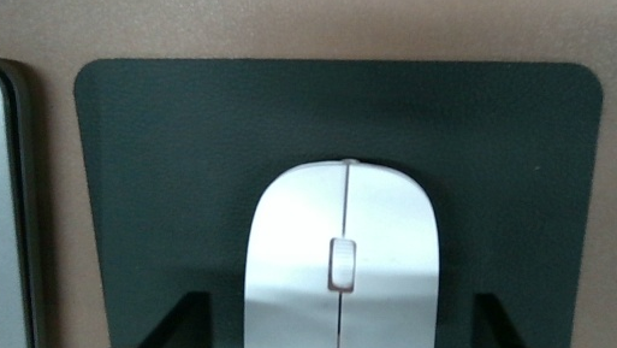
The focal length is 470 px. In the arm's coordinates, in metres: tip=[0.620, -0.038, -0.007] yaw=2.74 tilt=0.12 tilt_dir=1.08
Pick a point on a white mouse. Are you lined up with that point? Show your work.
White mouse: pixel (339, 296)
Where the gripper would land: (341, 321)
Gap right in the image ≈ 0.002 m
Gap up in the image ≈ 0.021 m
Image right, in the arm's axes = (cos(yaw), sin(yaw)) = (cos(2.74), sin(2.74)) = (-0.920, 0.391)
Image up, in the arm's axes = (-sin(yaw), cos(yaw)) = (-0.391, -0.920)
Move = gap right × image right + gap up × image up = 0.002 × (-0.920, 0.391) + 0.021 × (-0.391, -0.920) = (-0.010, -0.019) m
Goal = tip + move = (0.620, -0.038) + (-0.010, -0.019) = (0.610, -0.057) m
Length of the move = √((-0.010)² + (-0.019)²) = 0.021 m
Lined up (within 0.02 m)? 0.021 ≥ 0.02, so no
